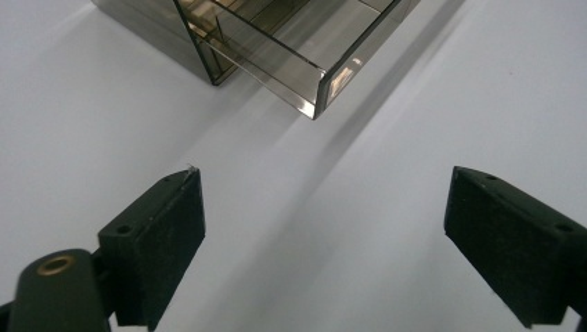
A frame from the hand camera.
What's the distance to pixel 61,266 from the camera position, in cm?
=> 6.0
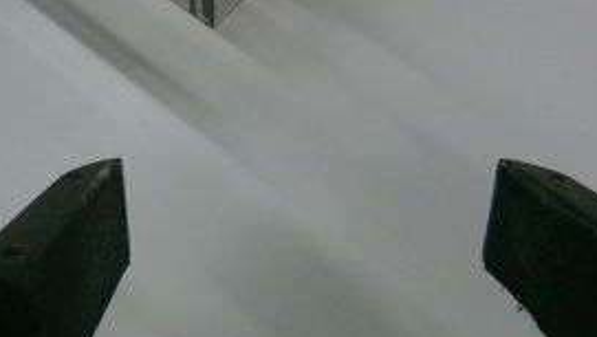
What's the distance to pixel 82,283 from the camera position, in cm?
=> 7.4
